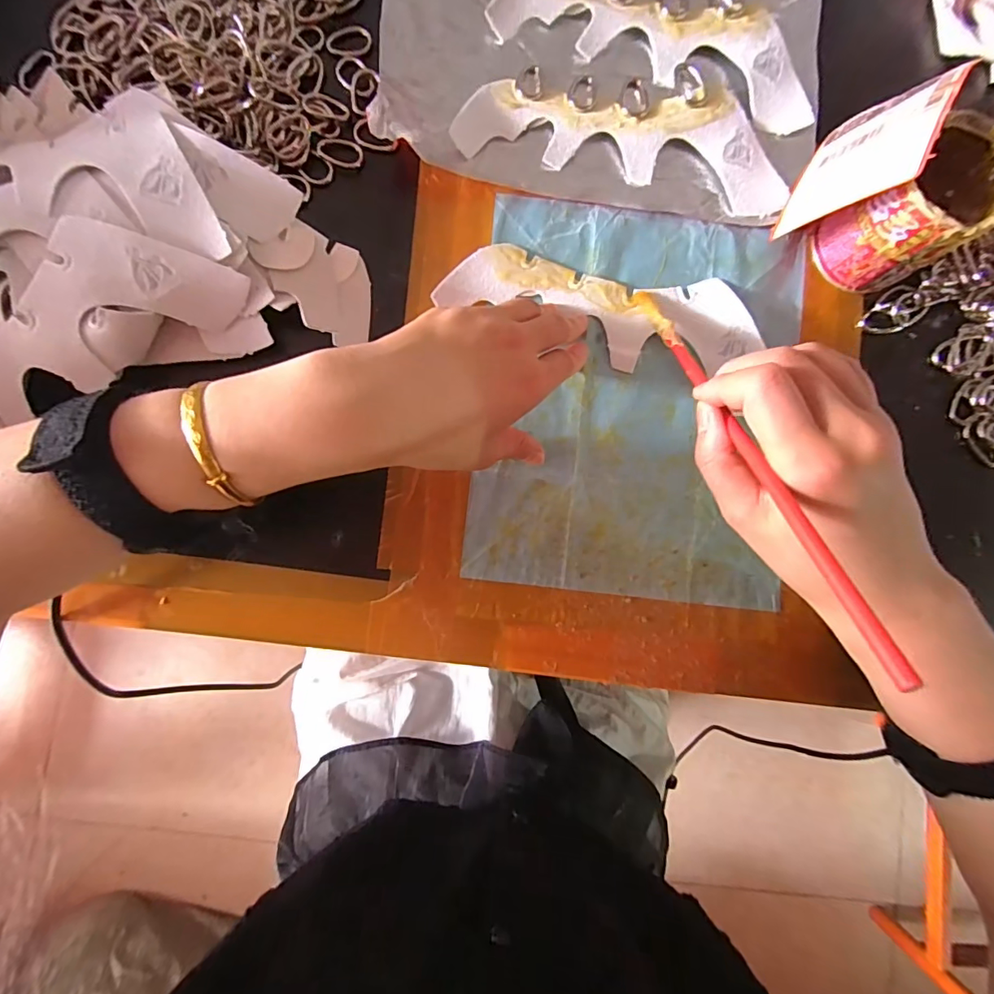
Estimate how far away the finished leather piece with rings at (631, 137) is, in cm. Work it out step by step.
Endpoints: (453, 117), (788, 194)
True size ≈ 22.5 cm
Size in pixels = √((788 - 453)² + (194 - 117)²) = 344 px
Focal length ≈ 470 px
Distance = focal length · true size / size in pixels = 470 · 22.5 / 344 = 30.7 cm
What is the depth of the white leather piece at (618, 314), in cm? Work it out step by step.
Endpoints: (434, 289), (763, 344)
True size ≈ 20.9 cm
Size in pixels = √((763 - 434)² + (344 - 289)²) = 334 px
Distance = focal length · true size / size in pixels = 470 · 20.9 / 334 = 29.4 cm
